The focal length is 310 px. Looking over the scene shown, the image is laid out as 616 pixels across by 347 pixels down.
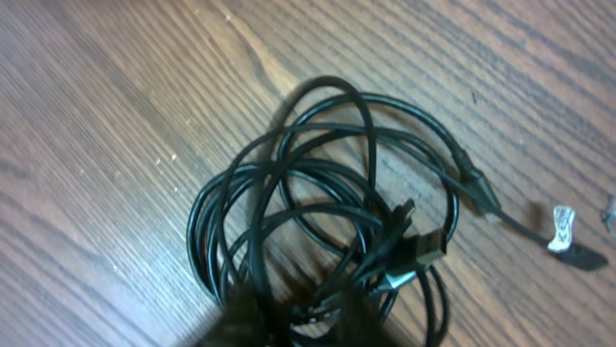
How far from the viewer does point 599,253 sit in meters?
0.17

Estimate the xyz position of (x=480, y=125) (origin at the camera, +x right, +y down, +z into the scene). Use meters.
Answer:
(0.096, -0.025, 0.169)

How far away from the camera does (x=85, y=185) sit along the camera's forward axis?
0.644 feet

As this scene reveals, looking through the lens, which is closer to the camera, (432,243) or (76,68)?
(432,243)

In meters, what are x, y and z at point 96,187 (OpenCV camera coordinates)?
(-0.132, 0.010, 0.196)

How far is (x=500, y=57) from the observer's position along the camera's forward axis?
0.17 meters

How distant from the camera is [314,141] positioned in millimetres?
175

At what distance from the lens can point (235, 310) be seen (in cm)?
6.8

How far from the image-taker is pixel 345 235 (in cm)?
17.8

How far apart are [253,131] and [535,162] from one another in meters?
0.16

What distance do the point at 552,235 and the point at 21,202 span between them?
1.053ft

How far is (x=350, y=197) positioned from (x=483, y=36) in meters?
0.11

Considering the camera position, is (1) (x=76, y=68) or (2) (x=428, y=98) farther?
(1) (x=76, y=68)

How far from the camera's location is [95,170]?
195mm

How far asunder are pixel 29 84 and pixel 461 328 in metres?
0.30

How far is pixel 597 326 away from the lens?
166mm

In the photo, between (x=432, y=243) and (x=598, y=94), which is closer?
(x=432, y=243)

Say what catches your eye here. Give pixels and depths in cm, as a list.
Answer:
- metal-tipped plug (430, 249): 13.3 cm
